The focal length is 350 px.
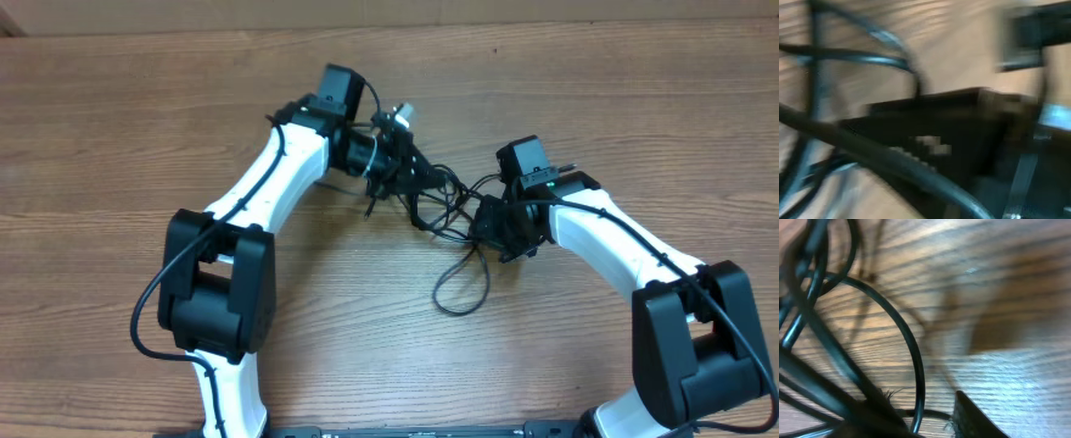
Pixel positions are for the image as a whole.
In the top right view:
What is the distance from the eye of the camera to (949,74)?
1.208 feet

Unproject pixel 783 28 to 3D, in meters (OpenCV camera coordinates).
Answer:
(-0.072, -0.042, 0.204)

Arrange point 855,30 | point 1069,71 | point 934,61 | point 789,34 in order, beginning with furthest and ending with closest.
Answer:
point 1069,71, point 934,61, point 855,30, point 789,34

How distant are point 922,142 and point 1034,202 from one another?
68 millimetres

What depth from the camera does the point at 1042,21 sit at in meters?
0.160

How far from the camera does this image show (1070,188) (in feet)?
0.559

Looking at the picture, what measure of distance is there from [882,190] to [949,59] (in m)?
0.142

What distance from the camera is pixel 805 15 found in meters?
0.213

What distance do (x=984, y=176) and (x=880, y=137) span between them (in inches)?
2.43

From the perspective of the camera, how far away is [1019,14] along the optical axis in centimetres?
16.2

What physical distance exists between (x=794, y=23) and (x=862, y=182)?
0.143 meters

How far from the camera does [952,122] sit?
0.173 metres

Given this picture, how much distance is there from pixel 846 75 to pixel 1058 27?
0.486ft

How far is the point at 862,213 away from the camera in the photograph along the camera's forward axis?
1.033ft

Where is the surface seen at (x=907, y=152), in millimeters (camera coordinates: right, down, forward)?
(-8, 23, 186)

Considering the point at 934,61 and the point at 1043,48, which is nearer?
the point at 1043,48

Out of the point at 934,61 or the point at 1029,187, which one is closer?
the point at 1029,187

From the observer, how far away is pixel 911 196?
0.185 m

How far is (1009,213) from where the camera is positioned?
162 millimetres

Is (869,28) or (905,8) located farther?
(905,8)

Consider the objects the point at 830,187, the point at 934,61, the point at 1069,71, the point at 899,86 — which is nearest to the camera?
the point at 830,187

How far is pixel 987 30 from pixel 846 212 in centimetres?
25.2

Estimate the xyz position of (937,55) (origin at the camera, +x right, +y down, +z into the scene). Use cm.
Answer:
(1.3, -5.1, 33.9)
